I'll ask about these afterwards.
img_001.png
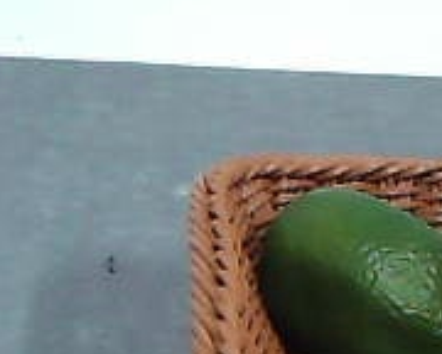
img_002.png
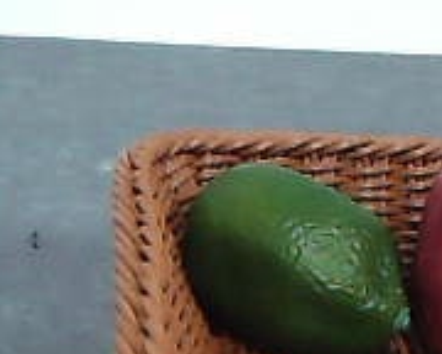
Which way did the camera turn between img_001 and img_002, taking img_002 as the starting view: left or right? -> left
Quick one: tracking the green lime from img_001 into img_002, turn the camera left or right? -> left
